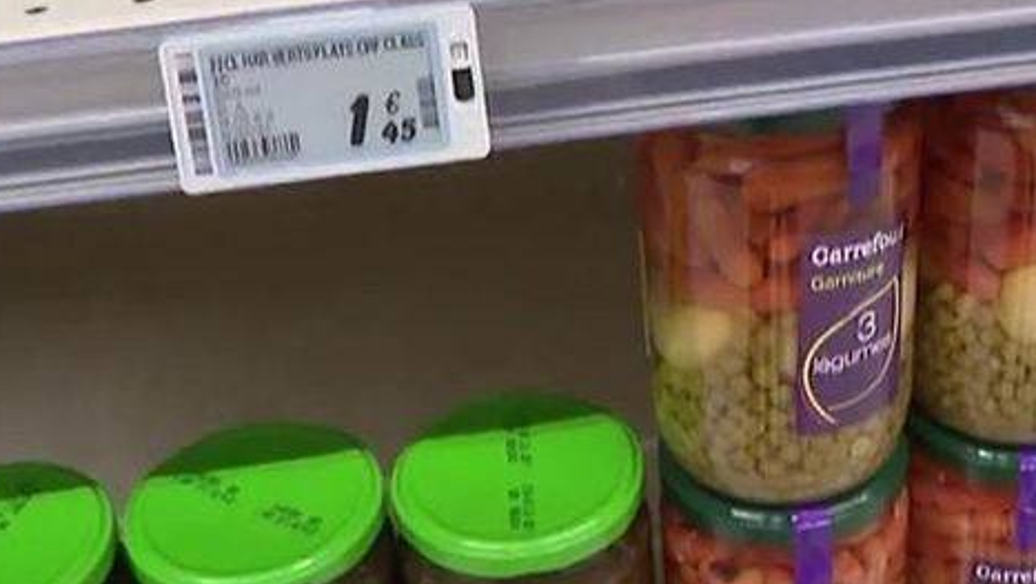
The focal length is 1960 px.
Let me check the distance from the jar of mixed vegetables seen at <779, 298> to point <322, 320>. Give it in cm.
27.9
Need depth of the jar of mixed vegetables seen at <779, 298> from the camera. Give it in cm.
57.5
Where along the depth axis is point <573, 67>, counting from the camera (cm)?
49.2
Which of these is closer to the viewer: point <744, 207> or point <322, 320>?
point <744, 207>
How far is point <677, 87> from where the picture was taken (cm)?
50.3
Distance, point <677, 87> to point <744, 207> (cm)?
6.8
